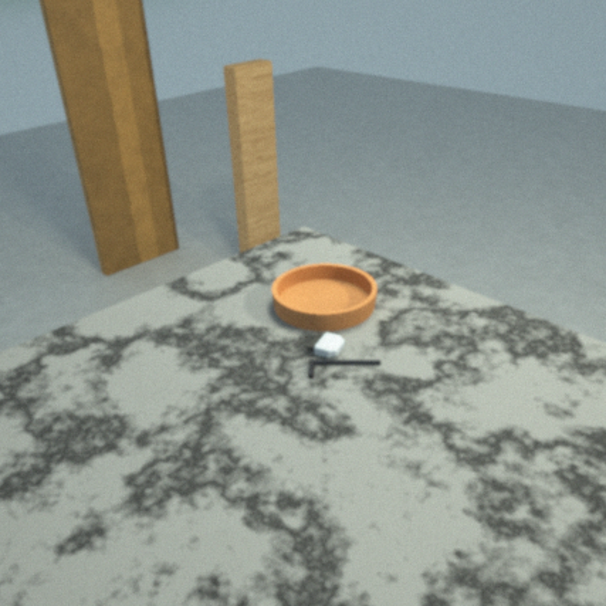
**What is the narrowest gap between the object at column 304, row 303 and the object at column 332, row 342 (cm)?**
1.1 cm

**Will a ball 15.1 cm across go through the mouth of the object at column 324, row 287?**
no

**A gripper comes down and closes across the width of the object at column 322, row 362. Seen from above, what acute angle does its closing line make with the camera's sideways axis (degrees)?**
87°

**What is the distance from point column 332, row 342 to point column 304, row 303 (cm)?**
8.0 cm

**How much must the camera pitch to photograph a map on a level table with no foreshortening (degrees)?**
60°

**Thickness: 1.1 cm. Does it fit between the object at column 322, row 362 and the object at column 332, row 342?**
no

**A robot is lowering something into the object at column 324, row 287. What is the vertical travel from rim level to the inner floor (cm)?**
1.5 cm

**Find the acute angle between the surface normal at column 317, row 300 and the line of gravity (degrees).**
0°

